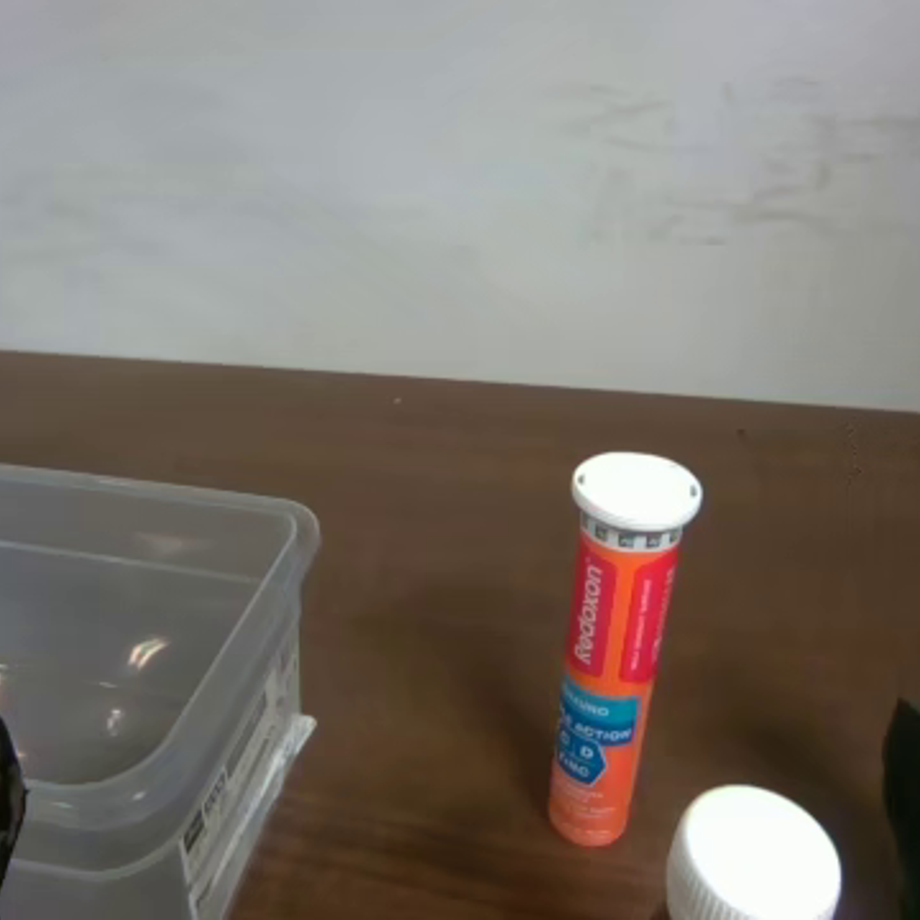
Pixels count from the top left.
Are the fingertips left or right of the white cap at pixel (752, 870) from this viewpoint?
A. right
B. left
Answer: B.
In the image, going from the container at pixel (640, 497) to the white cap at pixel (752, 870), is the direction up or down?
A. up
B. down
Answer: B.
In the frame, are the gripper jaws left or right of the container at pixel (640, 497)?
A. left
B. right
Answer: A.
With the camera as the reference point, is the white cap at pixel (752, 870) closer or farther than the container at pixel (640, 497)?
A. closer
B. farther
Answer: A.
